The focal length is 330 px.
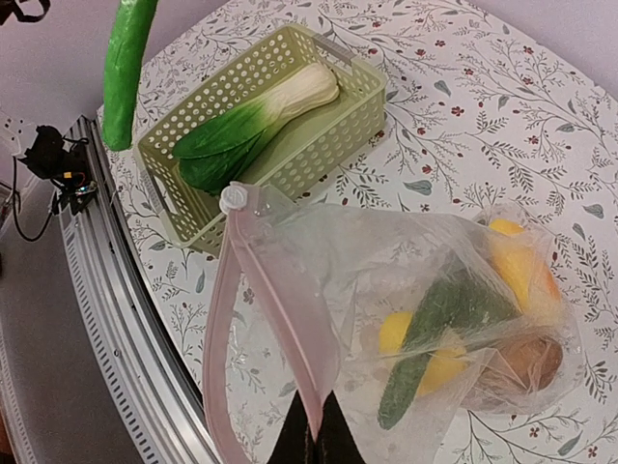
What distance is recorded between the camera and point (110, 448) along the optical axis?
13.85 inches

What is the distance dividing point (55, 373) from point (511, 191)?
0.752 meters

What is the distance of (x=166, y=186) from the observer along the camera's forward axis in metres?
0.407

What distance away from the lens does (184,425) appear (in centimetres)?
33.9

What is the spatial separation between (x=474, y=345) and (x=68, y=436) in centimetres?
62.3

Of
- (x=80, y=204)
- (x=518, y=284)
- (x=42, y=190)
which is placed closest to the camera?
(x=518, y=284)

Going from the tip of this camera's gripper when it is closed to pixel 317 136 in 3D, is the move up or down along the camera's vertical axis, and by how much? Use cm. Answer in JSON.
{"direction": "up", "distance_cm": 14.7}

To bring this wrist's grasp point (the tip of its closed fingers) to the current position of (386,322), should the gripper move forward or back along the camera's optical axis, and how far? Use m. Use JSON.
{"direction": "forward", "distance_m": 0.174}

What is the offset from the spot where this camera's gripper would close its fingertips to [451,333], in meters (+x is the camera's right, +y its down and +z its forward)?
(0.121, 0.038, 0.166)

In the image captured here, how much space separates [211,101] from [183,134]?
0.208 ft

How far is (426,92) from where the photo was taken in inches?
15.89

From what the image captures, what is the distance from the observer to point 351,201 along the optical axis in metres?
0.378

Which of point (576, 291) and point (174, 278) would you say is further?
point (174, 278)

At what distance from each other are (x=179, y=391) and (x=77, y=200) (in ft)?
1.376

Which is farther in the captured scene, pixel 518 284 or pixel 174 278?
pixel 174 278

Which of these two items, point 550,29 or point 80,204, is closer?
point 550,29

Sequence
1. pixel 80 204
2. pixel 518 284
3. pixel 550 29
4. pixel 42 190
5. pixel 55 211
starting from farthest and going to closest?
pixel 42 190 → pixel 55 211 → pixel 80 204 → pixel 550 29 → pixel 518 284

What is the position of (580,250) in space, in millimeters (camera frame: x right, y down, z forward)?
(302, 23, 282)

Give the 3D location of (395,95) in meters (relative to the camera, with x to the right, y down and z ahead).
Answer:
(0.116, -0.184, 0.415)

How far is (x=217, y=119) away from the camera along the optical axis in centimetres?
40.0

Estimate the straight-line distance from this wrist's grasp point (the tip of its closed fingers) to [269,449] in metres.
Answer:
0.287

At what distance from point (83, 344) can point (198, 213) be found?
0.981 feet

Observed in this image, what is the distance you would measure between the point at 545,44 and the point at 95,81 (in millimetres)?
950

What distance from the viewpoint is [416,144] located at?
38.1 cm

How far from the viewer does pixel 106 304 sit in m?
0.434

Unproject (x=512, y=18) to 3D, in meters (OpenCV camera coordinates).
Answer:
(0.342, -0.358, 0.405)

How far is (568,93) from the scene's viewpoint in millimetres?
342
